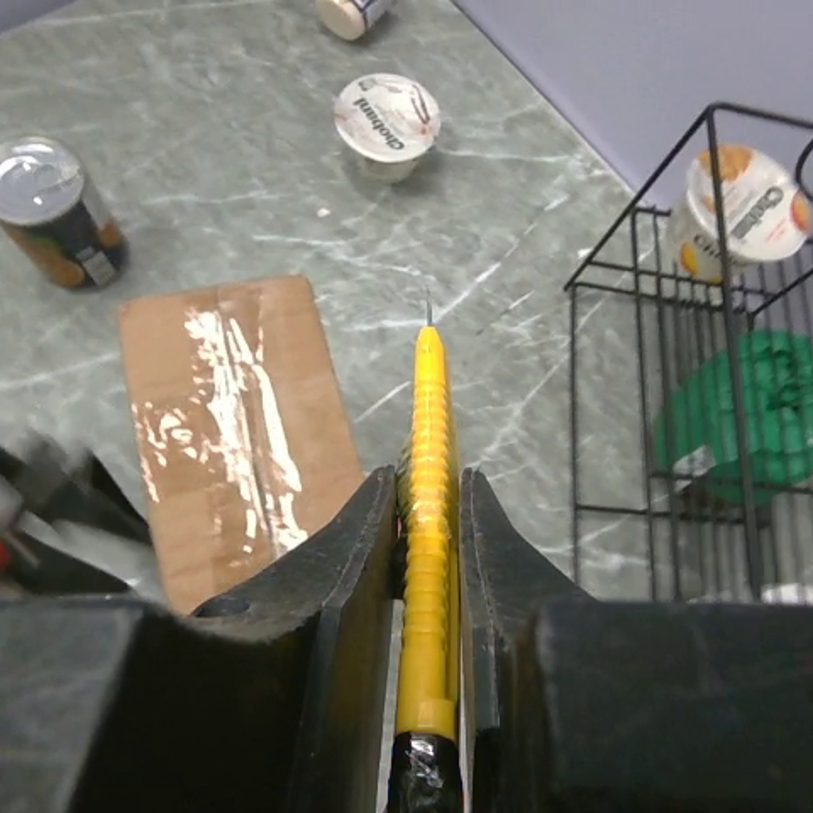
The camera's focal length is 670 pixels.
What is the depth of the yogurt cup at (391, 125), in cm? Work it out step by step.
Real size: about 9.7 cm
Edge pixels: (363, 77), (415, 166)
Apparent size = sqrt((415 - 363)^2 + (166 - 77)^2) = 103 px
Depth = focal length * real size / apparent size = 670 * 9.7 / 103 = 63.1 cm
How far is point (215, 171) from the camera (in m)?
0.619
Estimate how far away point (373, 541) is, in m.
0.101
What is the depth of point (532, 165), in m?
0.675
